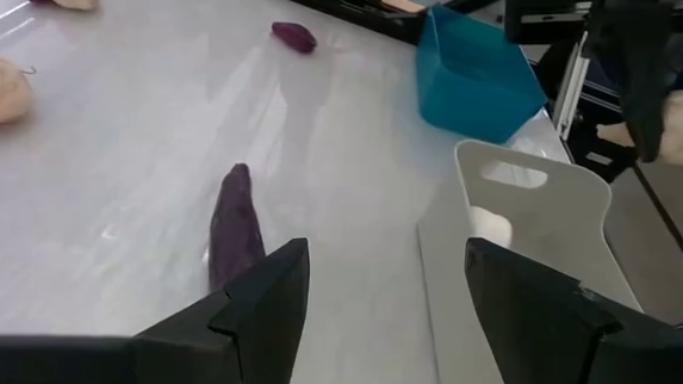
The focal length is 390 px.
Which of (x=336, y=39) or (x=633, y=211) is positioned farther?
(x=633, y=211)

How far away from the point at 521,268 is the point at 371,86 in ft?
1.30

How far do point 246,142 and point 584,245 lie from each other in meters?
0.29

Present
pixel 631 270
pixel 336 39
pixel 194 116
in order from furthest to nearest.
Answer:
1. pixel 631 270
2. pixel 336 39
3. pixel 194 116

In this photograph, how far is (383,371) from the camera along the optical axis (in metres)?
0.23

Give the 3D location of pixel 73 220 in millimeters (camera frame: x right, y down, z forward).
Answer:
(-166, 17, 242)

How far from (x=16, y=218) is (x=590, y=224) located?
39.8 centimetres

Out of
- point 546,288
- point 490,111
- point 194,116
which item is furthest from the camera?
point 490,111

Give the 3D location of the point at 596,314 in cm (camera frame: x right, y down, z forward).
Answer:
(4.2, 2.0, 6.2)

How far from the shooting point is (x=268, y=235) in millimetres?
276

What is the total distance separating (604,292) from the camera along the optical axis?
0.904 ft

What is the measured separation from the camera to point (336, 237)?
0.958 feet

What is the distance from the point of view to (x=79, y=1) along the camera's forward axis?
0.37 meters

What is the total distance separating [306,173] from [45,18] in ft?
0.93

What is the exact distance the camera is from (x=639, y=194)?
2194 mm

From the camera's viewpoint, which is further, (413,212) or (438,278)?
(413,212)

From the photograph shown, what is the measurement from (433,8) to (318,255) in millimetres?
393

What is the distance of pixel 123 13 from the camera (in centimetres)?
40.0

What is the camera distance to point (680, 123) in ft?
0.60

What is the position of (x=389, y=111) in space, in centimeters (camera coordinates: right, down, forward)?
(5.3, -8.9, 42.8)

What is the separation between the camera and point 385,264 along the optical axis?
28.9 cm

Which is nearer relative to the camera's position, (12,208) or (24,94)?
(12,208)

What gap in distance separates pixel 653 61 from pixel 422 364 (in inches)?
8.33
